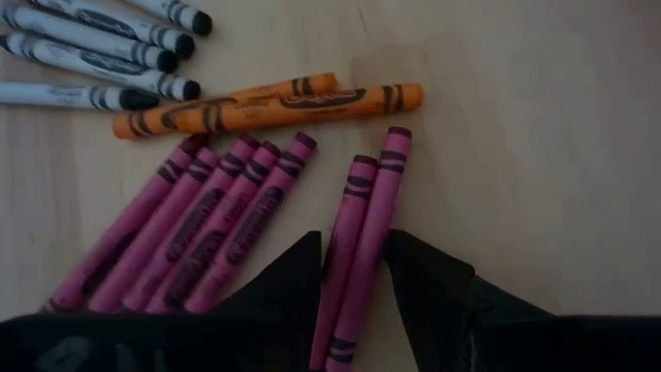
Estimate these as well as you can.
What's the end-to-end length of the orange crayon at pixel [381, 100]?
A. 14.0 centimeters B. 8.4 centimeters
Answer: B
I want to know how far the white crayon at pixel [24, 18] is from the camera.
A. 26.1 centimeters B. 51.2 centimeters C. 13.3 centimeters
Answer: C
